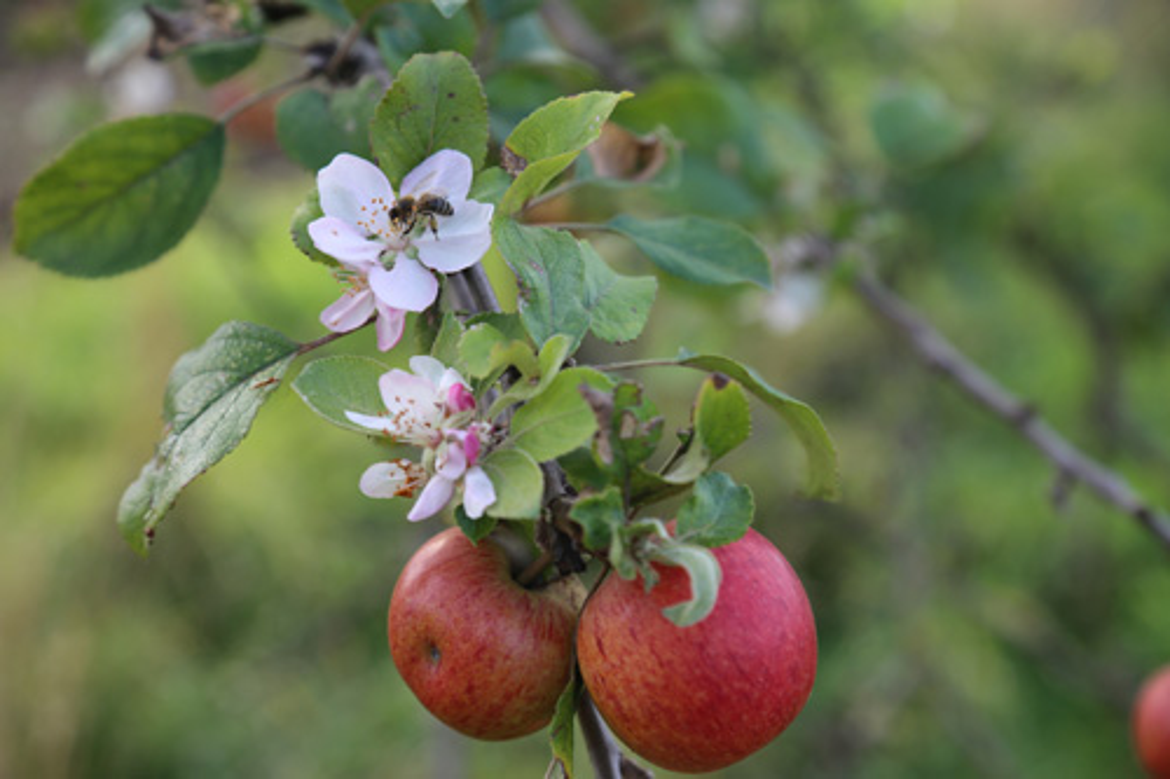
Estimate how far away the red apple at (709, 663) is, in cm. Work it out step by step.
Opposite edges: (585, 688), (814, 615)
True span ≈ 5.9 cm
Apparent span = √((814 − 585)² + (688 − 615)²) = 240 px
Focal length ≈ 3470 px
Depth = focal length × true span ÷ apparent span = 3470 × 5.9 ÷ 240 = 85.3 cm
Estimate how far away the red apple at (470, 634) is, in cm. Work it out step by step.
Opposite edges: (482, 541), (482, 741)
True span ≈ 5.0 cm
Apparent span = 741 − 541 = 200 px
Depth = focal length × true span ÷ apparent span = 3470 × 5.0 ÷ 200 = 86.8 cm
